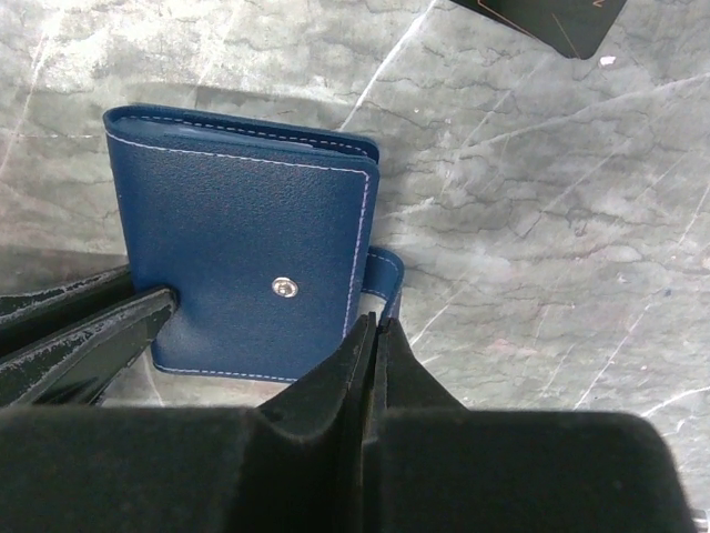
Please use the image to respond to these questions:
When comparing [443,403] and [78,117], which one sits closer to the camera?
[443,403]

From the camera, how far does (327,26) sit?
12.9 centimetres

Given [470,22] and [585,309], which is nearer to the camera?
[470,22]

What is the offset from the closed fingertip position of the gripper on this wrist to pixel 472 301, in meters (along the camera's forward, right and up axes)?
(0.042, 0.040, 0.004)

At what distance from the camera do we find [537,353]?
210 mm

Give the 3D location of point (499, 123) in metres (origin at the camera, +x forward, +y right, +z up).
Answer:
(0.145, 0.045, 0.044)

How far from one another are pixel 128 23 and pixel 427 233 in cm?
10.8

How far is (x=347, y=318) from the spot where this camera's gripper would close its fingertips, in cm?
2.5

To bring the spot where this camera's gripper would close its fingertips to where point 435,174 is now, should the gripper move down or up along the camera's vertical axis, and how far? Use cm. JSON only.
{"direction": "up", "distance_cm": 4.8}

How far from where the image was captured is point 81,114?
0.146 metres

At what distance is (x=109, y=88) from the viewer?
0.463 ft

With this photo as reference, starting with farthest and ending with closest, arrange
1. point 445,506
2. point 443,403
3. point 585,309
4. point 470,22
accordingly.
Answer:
point 585,309
point 470,22
point 443,403
point 445,506

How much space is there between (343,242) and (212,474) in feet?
0.402

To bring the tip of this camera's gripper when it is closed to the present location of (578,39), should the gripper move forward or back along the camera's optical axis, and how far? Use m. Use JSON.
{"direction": "back", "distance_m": 0.021}

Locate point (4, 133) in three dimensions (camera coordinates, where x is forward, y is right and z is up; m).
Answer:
(0.150, -0.103, 0.039)

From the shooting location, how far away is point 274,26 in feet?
0.426

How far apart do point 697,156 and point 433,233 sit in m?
0.092

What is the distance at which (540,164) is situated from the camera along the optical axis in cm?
15.3

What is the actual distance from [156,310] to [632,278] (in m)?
0.178

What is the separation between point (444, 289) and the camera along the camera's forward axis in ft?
0.615

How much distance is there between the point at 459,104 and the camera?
0.142m

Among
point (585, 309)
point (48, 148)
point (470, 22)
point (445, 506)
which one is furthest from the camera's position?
point (585, 309)

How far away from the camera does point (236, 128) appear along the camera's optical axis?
144 mm

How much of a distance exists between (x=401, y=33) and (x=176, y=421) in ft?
0.406

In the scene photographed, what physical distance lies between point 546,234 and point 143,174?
133 mm

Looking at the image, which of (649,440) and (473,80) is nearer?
(649,440)

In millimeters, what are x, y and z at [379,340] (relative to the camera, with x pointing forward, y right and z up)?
(119, 6, -18)
